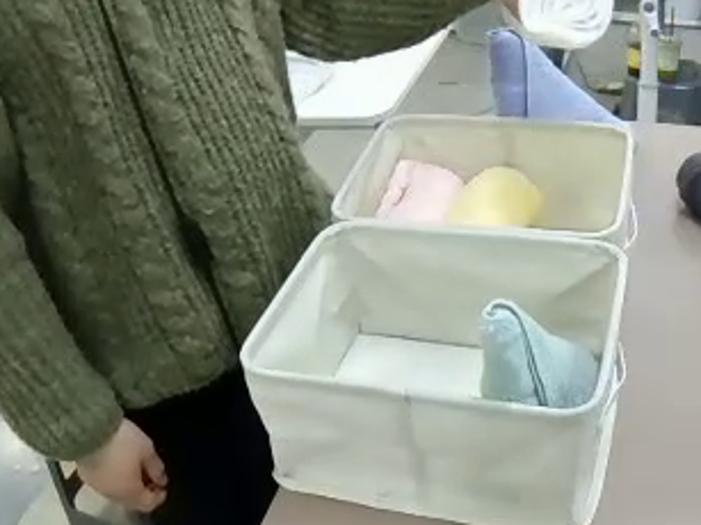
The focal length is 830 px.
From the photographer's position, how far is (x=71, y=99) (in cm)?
62.4

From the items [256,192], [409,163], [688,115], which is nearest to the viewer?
[256,192]

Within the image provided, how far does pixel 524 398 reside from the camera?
0.566m

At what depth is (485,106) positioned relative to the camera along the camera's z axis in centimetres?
333.8

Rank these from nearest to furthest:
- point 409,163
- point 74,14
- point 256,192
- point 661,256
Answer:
1. point 74,14
2. point 256,192
3. point 661,256
4. point 409,163

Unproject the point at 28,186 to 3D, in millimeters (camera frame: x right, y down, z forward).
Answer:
(-264, -68, 650)

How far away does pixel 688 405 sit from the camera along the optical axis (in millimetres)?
709

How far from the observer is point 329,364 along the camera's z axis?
30.80 inches

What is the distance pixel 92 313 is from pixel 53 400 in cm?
11.1

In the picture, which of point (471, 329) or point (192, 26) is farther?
point (471, 329)

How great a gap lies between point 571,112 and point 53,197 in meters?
0.681

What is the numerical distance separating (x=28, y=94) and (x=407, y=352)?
43.0 cm

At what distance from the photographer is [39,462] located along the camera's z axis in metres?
2.018

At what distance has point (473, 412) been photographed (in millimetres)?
561

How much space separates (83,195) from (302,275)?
20.2cm

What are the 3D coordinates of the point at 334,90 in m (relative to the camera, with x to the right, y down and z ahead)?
(-0.028, -0.299, 1.413)

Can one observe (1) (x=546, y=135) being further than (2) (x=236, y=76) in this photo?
Yes

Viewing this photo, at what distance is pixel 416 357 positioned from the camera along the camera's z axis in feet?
2.642

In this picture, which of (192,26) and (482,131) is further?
(482,131)

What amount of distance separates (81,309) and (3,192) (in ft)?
0.450

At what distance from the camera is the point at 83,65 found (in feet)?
2.030

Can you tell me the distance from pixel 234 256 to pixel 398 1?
315mm

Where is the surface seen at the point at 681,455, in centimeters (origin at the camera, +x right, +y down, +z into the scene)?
(28.7, 16.1, 66.2)
